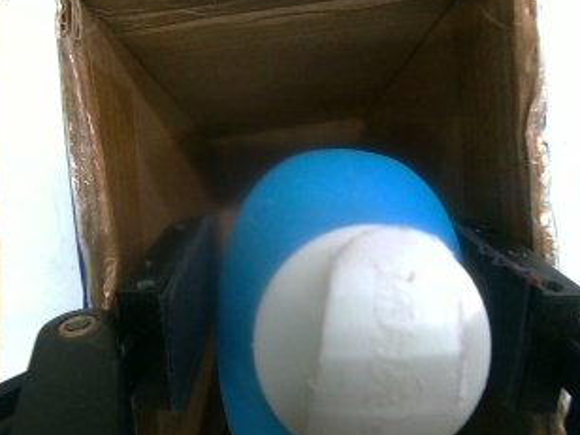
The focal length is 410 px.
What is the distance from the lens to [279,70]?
0.146 metres

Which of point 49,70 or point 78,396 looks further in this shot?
point 49,70

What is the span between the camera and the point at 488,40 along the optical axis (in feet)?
0.320

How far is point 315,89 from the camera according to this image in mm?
173

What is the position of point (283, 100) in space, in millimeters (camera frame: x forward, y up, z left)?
(185, 53, 3)

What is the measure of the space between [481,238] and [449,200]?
49 mm

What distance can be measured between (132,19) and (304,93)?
3.63 inches

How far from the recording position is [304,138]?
9.76 inches

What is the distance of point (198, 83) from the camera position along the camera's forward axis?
0.147m

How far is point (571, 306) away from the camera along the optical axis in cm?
6.6

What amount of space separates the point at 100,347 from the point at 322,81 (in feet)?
0.442

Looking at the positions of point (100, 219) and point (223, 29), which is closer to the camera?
point (100, 219)

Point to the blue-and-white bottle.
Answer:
(351, 302)

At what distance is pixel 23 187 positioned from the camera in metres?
0.256

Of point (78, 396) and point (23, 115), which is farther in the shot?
point (23, 115)

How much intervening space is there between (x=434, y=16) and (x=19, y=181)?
0.257 m

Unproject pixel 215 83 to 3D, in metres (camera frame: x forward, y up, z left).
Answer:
(0.150, 0.049, 0.027)

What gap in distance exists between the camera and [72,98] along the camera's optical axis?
3.30 inches
